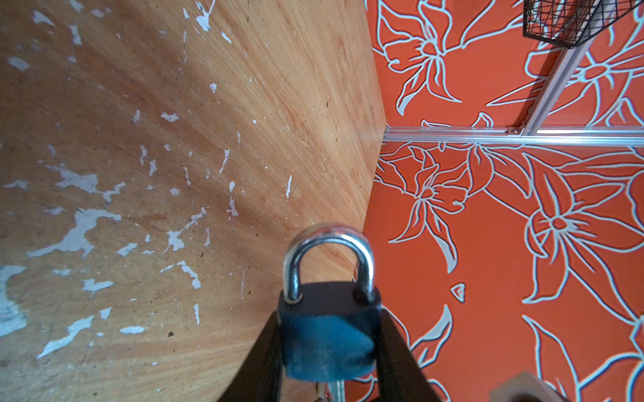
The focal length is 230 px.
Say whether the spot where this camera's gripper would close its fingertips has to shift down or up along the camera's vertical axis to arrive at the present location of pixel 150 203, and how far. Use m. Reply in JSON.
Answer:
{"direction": "up", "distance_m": 0.045}

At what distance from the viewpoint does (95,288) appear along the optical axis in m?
0.133

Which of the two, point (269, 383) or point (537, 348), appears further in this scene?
point (537, 348)

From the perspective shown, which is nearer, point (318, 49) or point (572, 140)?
point (318, 49)

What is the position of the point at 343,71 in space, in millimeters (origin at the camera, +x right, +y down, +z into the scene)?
(29, -207, 409)

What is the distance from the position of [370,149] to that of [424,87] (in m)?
0.222

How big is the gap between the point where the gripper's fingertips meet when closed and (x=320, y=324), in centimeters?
2.1

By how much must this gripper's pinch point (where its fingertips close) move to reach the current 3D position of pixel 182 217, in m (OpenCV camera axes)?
(-0.111, -0.033, 0.081)

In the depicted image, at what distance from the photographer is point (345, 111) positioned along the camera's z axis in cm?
43.5

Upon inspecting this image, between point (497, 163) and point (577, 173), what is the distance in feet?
0.555

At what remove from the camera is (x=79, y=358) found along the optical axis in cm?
13.0

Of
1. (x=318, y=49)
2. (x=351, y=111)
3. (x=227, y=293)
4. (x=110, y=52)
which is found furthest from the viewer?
(x=351, y=111)

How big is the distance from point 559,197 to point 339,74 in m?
0.623

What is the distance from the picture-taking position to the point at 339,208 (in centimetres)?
46.5

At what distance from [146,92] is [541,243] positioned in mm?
765

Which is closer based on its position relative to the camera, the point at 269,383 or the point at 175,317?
the point at 269,383

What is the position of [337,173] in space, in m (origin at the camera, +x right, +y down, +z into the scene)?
(0.020, -0.037, 0.433)

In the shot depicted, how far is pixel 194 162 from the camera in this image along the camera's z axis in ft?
0.586

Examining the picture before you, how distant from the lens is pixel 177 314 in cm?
17.8

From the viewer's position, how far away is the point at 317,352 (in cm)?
7.8

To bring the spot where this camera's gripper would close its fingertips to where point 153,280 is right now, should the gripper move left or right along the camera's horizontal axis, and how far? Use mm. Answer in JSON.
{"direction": "left", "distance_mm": 123}

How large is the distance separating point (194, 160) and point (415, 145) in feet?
2.393

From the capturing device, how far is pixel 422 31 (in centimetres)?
50.5

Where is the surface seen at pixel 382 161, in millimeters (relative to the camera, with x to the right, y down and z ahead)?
(194, -103, 792)

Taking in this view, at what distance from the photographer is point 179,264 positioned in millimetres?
176

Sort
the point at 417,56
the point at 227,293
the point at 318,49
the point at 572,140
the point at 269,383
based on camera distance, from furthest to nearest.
the point at 572,140, the point at 417,56, the point at 318,49, the point at 227,293, the point at 269,383

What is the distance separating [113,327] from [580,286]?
0.771m
